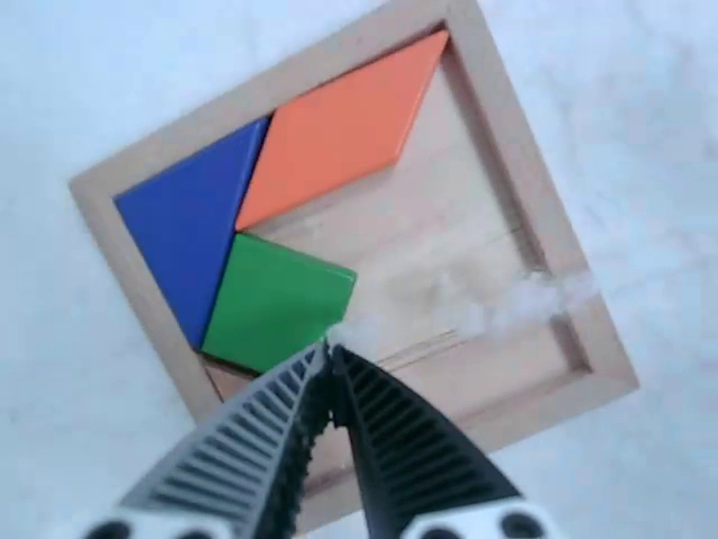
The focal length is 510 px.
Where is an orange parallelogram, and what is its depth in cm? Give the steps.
Position in the image: (337, 129)
Endpoints: (322, 86), (363, 177)
Size in pixels = √((363 - 322)² + (177 - 86)²) = 100 px
Actual size ≈ 2.8 cm
Depth = focal length · actual size / size in pixels = 510 · 2.8 / 100 = 14.3 cm
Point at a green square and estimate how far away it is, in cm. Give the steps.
Position in the image: (275, 299)
Endpoints: (255, 372), (298, 251)
Size in pixels = √((298 - 255)² + (372 - 251)²) = 128 px
Actual size ≈ 4.0 cm
Depth = focal length · actual size / size in pixels = 510 · 4.0 / 128 = 15.9 cm
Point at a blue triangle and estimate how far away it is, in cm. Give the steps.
Position in the image: (184, 225)
Endpoints: (116, 198), (233, 233)
Size in pixels = √((233 - 116)² + (233 - 198)²) = 122 px
Actual size ≈ 3.7 cm
Depth = focal length · actual size / size in pixels = 510 · 3.7 / 122 = 15.5 cm
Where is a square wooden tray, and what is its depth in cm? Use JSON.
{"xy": [523, 167], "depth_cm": 14.5}
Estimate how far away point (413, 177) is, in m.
0.147
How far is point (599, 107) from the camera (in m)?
0.144
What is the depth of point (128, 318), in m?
0.158
